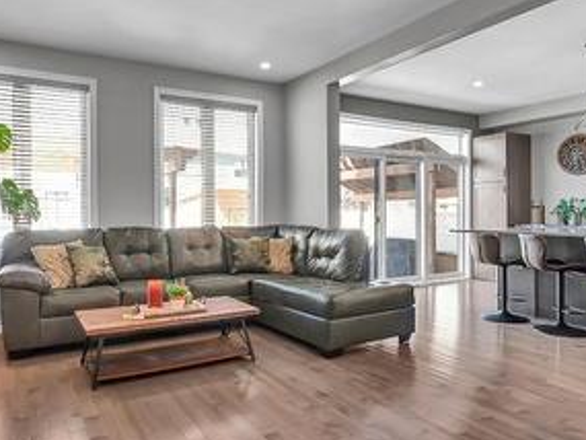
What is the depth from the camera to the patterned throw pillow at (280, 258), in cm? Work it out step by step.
Edge pixels: (280, 237), (280, 273)
True size parallel to the image plane ≈ 39.1 cm
Size in the image = 273 − 237 = 36 px
Focal length ≈ 450 px
Depth = focal length × true size / size in the image = 450 × 39.1 / 36 = 488.8 cm
